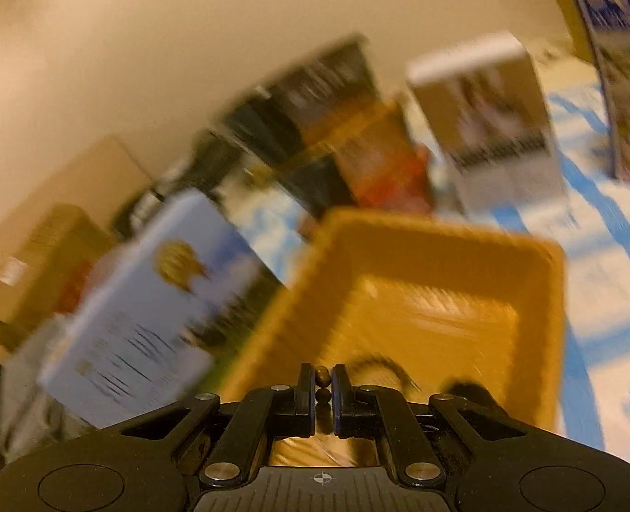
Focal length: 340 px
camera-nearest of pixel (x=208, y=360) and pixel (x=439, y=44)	pixel (x=208, y=360)
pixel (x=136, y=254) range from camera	311 millimeters
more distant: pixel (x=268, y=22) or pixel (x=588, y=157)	pixel (x=268, y=22)
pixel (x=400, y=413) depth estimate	76 millimeters
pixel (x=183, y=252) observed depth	333 millimeters
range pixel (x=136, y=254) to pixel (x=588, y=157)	560 millimeters
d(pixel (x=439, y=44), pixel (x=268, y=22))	547 millimeters
